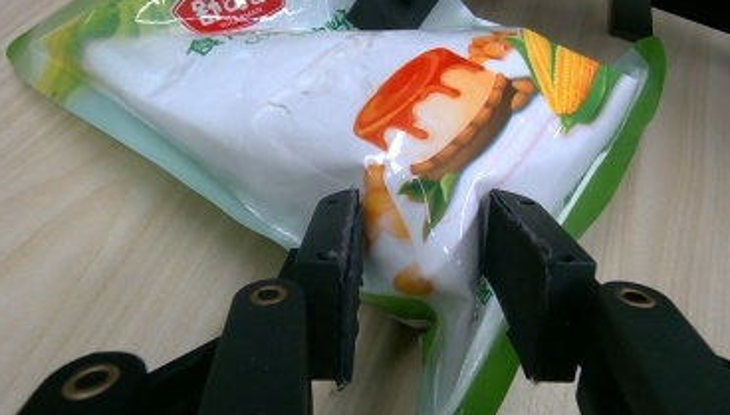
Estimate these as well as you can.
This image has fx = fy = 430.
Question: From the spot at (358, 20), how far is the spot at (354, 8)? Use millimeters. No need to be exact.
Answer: 4

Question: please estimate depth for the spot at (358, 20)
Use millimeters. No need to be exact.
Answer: 150

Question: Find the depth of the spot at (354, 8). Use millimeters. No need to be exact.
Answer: 149

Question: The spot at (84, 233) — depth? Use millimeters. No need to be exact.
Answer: 136

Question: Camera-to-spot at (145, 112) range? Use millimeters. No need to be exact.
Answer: 116

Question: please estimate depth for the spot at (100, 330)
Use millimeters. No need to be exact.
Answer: 123

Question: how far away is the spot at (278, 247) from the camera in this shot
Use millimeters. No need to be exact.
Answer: 138

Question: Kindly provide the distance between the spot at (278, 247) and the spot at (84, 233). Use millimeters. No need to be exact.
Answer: 59

